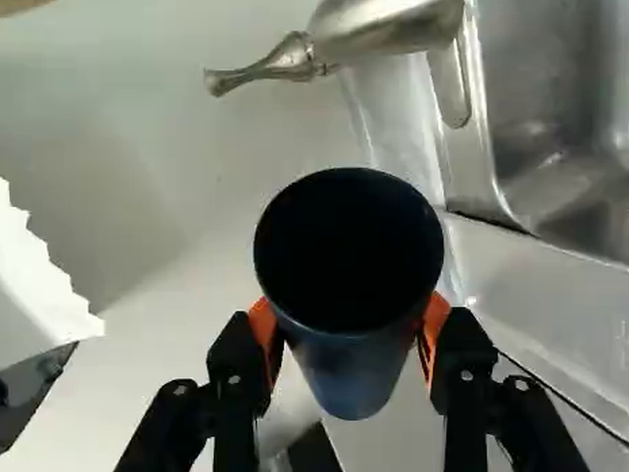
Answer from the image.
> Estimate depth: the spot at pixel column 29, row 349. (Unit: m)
That's 0.267 m.
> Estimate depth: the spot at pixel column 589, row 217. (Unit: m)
That's 0.342 m.
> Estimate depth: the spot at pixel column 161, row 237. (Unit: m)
That's 0.448 m.
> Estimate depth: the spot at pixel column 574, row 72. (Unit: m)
That's 0.363 m.
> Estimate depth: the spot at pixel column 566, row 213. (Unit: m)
That's 0.356 m.
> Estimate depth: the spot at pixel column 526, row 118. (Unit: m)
That's 0.374 m.
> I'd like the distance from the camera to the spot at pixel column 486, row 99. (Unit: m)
Depth: 0.360 m.
